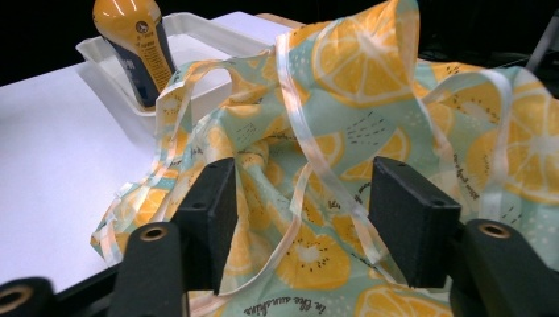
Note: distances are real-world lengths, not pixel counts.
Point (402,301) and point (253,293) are 0.069 m apart.
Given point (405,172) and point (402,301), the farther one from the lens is point (402,301).
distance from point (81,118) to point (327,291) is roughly 0.398 m
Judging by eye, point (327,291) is 0.134 m from the camera.
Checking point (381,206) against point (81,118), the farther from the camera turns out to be point (81,118).
